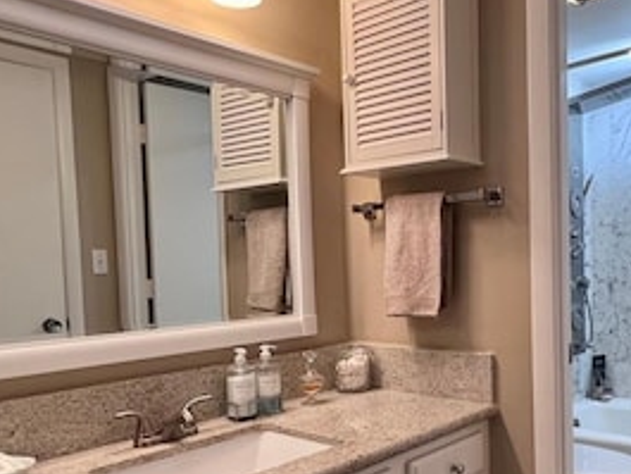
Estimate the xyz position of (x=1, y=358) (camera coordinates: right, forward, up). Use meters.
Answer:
(-0.62, 1.39, -0.27)

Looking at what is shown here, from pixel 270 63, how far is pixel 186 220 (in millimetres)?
507

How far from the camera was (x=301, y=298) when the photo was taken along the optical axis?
76.6 inches

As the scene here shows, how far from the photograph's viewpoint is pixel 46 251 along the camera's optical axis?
1.51m

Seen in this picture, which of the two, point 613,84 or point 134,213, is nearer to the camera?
point 134,213

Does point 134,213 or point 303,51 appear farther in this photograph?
point 303,51

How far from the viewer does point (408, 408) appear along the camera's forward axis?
1.67 metres

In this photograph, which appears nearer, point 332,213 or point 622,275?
point 332,213

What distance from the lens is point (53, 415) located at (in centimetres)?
144

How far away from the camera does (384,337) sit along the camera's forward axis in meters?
1.99

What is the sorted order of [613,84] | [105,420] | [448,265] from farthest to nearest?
[613,84]
[448,265]
[105,420]

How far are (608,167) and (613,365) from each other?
1067mm

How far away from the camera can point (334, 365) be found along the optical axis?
6.57 ft

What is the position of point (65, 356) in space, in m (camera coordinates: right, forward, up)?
(-0.53, 1.48, -0.28)

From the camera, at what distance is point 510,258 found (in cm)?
167

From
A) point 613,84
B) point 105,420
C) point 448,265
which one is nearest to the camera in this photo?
point 105,420

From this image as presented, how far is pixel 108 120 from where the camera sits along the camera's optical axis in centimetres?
164

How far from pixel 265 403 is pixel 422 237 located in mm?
650

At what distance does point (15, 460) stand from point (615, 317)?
282 centimetres

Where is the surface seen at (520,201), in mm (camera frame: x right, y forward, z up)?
(577, 1648, 93)

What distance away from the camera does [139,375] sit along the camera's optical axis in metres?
1.61

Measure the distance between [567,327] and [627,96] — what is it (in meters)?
1.89

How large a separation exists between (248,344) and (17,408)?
61cm
